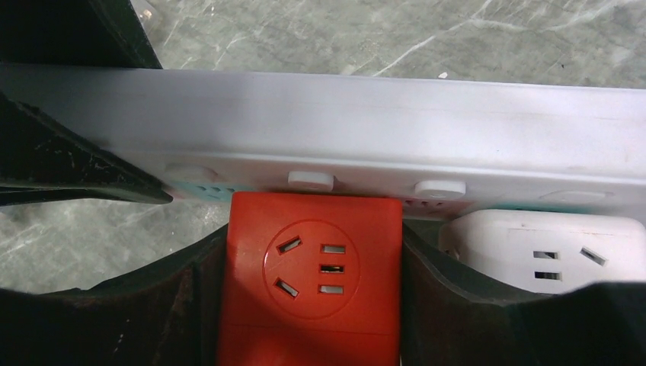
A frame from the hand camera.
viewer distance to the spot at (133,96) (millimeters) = 101
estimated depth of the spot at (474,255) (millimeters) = 114
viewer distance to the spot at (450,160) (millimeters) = 92
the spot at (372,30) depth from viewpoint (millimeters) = 202
